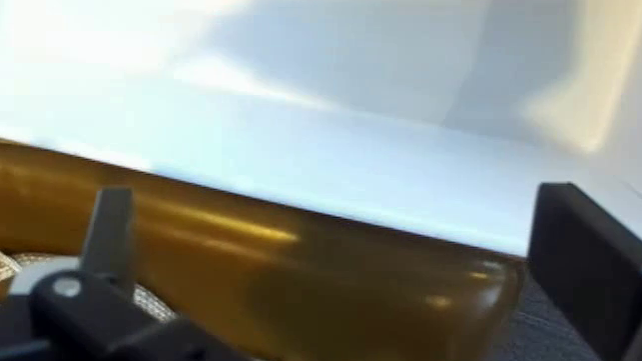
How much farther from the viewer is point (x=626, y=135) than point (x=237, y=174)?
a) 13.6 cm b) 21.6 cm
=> a
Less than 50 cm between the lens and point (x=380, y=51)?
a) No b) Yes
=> b
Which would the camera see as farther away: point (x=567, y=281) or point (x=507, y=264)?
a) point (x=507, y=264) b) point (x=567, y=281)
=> a
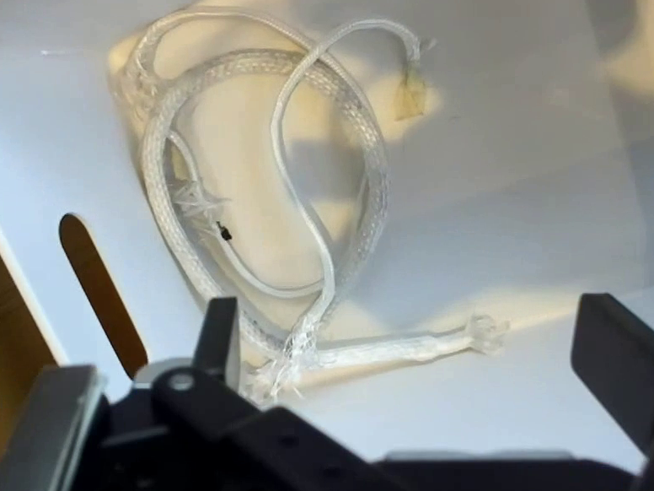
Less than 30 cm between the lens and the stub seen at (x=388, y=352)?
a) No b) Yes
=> a
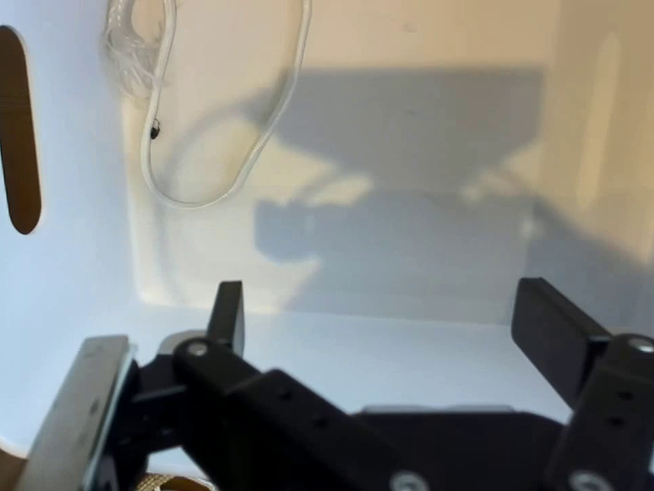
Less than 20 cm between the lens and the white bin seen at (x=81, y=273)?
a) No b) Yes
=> a
